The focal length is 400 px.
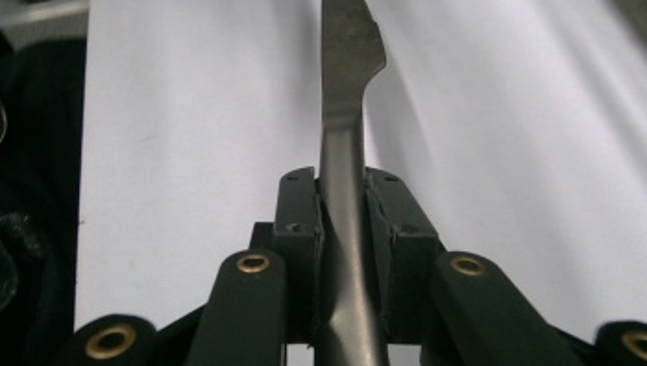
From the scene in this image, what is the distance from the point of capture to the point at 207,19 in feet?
0.68

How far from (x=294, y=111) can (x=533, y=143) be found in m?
0.10

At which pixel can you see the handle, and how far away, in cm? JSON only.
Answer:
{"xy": [346, 254], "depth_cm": 8.8}

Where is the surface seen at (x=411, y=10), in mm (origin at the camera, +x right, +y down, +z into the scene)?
(44, -88, 205)

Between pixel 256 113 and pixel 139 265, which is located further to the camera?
pixel 256 113

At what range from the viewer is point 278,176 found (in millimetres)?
170

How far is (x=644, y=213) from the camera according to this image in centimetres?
16.0

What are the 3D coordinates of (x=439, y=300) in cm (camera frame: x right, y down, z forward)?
(1.9, 1.9, 6.7)

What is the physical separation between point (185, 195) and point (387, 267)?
116 millimetres

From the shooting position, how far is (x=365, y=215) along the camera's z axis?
0.10 metres

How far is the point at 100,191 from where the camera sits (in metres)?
0.17

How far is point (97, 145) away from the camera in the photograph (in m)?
0.18

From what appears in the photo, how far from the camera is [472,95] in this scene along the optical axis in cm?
18.3

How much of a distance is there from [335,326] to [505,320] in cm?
3.1

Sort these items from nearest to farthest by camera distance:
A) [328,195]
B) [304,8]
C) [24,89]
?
[328,195] → [304,8] → [24,89]

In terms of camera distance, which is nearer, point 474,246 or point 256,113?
point 474,246

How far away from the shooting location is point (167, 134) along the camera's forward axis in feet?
0.59

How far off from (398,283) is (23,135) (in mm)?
296
